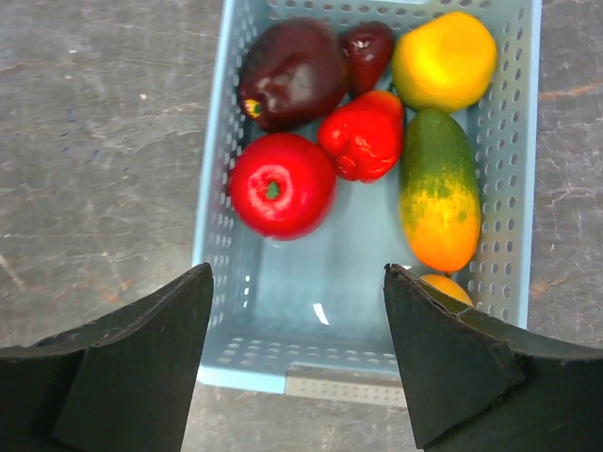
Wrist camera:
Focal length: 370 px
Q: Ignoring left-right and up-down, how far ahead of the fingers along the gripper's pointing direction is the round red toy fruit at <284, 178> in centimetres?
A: 9.6 centimeters
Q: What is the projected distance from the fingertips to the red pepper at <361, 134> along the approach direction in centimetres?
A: 13.5 centimeters
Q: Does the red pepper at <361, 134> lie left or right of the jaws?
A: right
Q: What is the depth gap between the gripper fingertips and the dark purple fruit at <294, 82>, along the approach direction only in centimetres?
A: 15.5 centimeters
